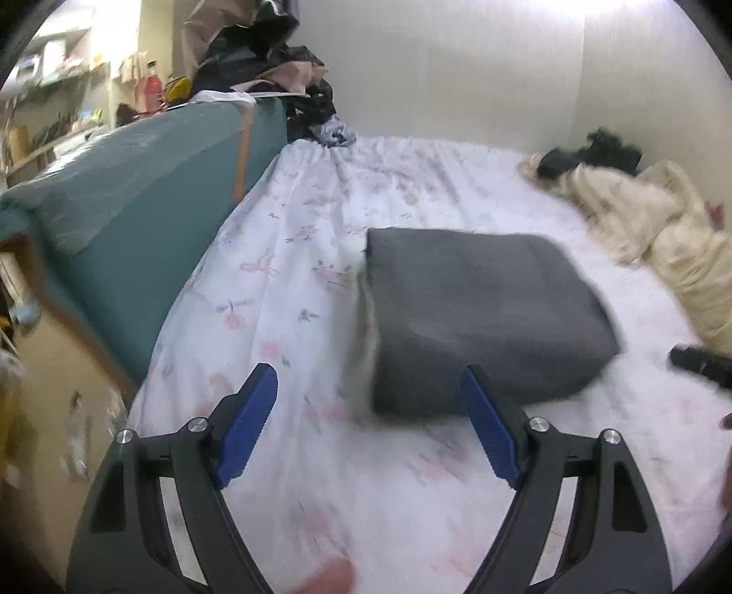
Query: The surface at (250, 173) is how far from the camera? Tell me briefly.
Result: Close to 49.6 centimeters.
Query: camera to the grey pants near (481, 315) longer than camera to the floral bed sheet near (298, 256)?
Result: No.
Query: Is the surface at (374, 89) set back farther from the camera than the surface at (456, 407)?
Result: Yes.
Query: Find the distance between the surface at (297, 500) and the camera. Tell me briefly.
Result: Maybe 14.9 centimeters.
Query: Looking at this photo, what's the depth of the surface at (582, 204)? Tell me briefly.
Result: The camera is 63.4 centimeters from the surface at (582, 204).
